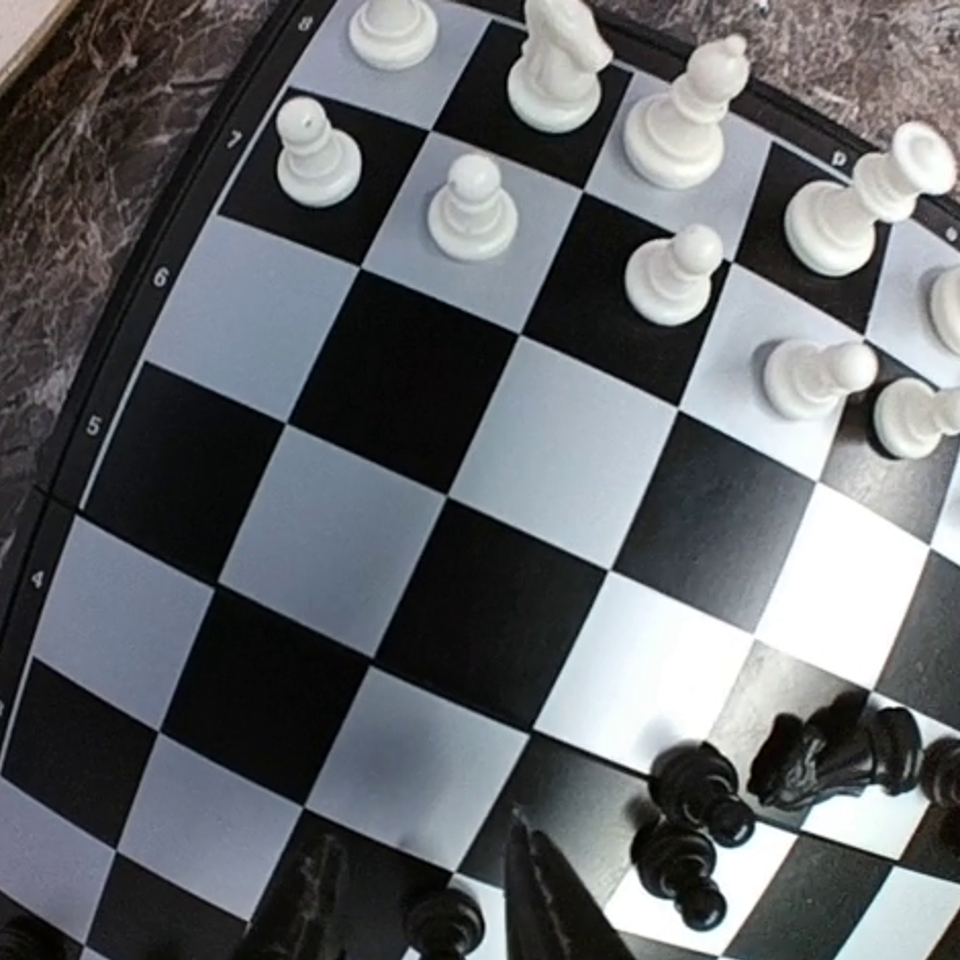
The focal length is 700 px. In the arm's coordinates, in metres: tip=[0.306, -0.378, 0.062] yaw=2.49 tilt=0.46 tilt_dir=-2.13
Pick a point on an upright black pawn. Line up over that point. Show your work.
Upright black pawn: pixel (446, 930)
Where the gripper would land: (435, 792)
Gap right in the picture ≈ 0.002 m
Gap up in the picture ≈ -0.027 m
Picture right, in the arm's axes = (cos(yaw), sin(yaw)) = (cos(2.49), sin(2.49)) = (-0.795, 0.606)
Picture up, in the arm's axes = (-sin(yaw), cos(yaw)) = (-0.606, -0.795)
Move = gap right × picture right + gap up × picture up = 0.002 × (-0.795, 0.606) + (-0.027) × (-0.606, -0.795) = (0.015, 0.023) m
Goal = tip + move = (0.306, -0.378) + (0.015, 0.023) = (0.321, -0.355) m
Distance to move = √(0.015² + 0.023²) = 0.027 m
Lined up to begin with (within 0.02 m)? 0.027 ≥ 0.02, so no
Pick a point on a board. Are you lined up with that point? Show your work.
Board: pixel (389, 378)
Where the gripper would land: (435, 792)
Gap right in the picture ≈ -0.007 m
Gap up in the picture ≈ 0.075 m
Picture right, in the arm's axes = (cos(yaw), sin(yaw)) = (cos(2.49), sin(2.49)) = (-0.795, 0.606)
Picture up, in the arm's axes = (-sin(yaw), cos(yaw)) = (-0.606, -0.795)
Move = gap right × picture right + gap up × picture up = -0.007 × (-0.795, 0.606) + 0.075 × (-0.606, -0.795) = (-0.040, -0.064) m
Goal = tip + move = (0.306, -0.378) + (-0.040, -0.064) = (0.266, -0.442) m
Distance to move = √((-0.040)² + (-0.064)²) = 0.075 m
Lined up (within 0.02 m)? 0.075 ≥ 0.02, so no
